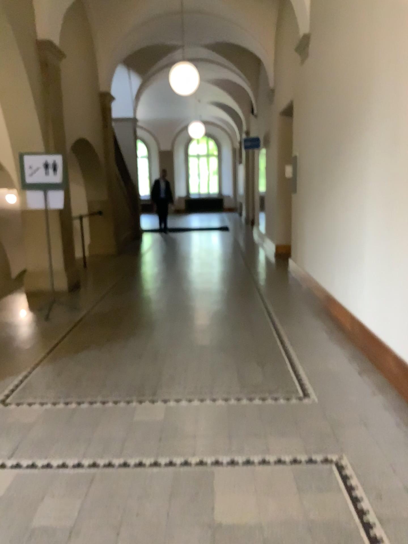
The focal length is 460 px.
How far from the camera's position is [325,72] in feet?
16.3

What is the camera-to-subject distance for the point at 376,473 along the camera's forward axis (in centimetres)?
236

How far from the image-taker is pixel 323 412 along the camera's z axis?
3.03 metres

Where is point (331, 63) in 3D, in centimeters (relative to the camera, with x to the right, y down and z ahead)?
(131, -206, 472)

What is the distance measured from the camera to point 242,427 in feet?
9.30

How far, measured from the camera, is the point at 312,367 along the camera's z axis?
3.78m

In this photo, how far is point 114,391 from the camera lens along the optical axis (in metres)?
3.37

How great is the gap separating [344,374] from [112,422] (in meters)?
1.84

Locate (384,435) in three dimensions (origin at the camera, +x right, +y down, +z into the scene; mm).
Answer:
(1075, 1004, 2734)

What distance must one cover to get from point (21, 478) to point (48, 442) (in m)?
0.35

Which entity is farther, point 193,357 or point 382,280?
point 193,357

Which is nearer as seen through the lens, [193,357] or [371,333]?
[371,333]

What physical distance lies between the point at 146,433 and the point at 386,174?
8.00 feet

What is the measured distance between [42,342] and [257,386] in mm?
2220

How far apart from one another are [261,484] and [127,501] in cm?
65

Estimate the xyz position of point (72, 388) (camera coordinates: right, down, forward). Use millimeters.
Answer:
(-970, 911, 3424)

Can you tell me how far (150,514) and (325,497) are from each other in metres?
0.82

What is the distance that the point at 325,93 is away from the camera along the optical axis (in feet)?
16.3

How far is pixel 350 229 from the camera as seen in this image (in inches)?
165

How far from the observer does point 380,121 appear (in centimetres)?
344
